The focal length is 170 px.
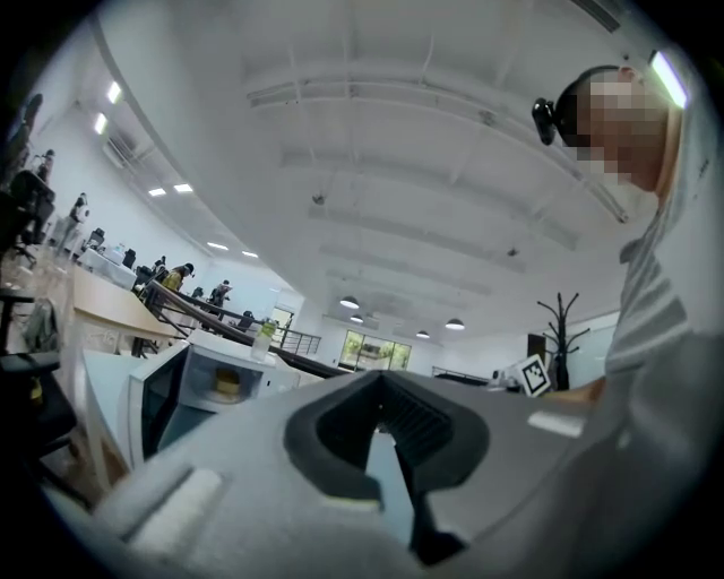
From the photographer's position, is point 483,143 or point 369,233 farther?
point 369,233

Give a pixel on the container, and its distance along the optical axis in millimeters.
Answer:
(226,386), 551 millimeters

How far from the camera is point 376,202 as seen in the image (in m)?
3.27

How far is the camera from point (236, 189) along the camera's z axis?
1.97m

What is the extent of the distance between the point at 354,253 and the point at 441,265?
2470 millimetres

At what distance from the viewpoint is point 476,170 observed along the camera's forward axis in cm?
204.8

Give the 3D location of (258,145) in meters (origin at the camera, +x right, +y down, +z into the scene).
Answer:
(-1.801, -2.199, 1.896)

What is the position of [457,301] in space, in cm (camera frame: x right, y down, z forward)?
(288.7, 52.3, 558.1)

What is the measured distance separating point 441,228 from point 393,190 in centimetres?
138.0

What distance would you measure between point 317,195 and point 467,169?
2321 mm

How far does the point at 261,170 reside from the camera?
2.22 metres

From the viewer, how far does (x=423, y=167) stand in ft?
7.62

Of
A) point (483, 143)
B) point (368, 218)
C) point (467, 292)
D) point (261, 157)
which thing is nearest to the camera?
point (483, 143)

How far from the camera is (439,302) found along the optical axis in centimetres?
588.8

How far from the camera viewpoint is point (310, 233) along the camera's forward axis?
440.2cm

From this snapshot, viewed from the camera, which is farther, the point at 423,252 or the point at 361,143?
the point at 423,252

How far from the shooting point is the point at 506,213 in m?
2.37

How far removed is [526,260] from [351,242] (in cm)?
455.0
